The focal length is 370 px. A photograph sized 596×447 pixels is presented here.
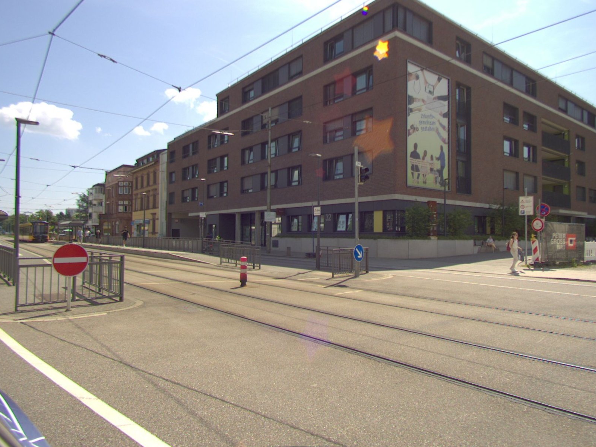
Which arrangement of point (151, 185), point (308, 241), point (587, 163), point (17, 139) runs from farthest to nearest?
point (151, 185) → point (587, 163) → point (308, 241) → point (17, 139)

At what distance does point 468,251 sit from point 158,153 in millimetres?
49506

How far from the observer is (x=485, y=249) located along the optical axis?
27.2 m

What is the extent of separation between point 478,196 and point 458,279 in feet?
65.4

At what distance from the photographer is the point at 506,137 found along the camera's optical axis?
108 feet

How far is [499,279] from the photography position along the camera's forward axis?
42.2 ft

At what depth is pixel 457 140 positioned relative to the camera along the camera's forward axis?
28776 millimetres

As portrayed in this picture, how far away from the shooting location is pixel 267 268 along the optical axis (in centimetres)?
1625

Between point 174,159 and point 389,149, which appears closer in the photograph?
point 389,149

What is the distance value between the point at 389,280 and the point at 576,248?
12.4 metres

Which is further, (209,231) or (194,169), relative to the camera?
(194,169)

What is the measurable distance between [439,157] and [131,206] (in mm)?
62878

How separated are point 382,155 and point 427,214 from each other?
195 inches

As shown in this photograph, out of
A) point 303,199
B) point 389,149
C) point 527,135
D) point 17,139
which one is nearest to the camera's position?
point 17,139

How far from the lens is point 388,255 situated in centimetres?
2319

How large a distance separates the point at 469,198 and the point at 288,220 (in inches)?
586

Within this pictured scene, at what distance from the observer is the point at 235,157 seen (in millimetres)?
39694

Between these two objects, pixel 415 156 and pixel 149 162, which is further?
pixel 149 162

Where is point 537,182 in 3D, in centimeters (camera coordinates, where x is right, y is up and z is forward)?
(2343, 392, 3613)

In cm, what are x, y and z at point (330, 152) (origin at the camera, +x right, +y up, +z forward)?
(250, 534, 2868)

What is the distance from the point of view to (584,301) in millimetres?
8191

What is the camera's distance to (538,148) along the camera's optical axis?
36401 millimetres

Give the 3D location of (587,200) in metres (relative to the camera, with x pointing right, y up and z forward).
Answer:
(34.49, 2.63, 43.94)
